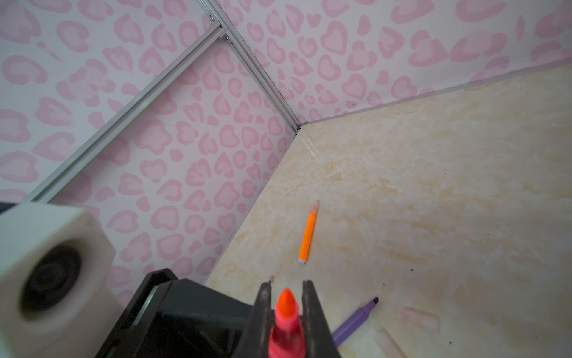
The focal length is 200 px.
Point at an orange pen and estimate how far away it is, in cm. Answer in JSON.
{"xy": [302, 256], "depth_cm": 38.9}
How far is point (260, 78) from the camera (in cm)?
70.6
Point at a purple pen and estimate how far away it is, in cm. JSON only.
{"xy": [356, 319], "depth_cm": 27.3}
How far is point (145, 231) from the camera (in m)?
0.546
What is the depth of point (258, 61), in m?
0.689
